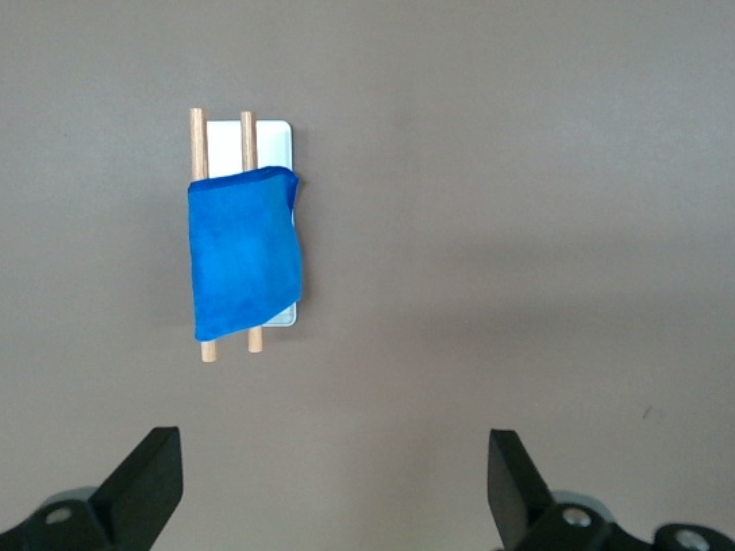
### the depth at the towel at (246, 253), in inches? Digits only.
20.0

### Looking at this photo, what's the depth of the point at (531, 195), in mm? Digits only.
621

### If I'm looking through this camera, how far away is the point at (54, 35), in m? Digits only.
0.577

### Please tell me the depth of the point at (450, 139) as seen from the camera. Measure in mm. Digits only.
608

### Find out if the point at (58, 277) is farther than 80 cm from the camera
nope

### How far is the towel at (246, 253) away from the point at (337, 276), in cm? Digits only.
15.0

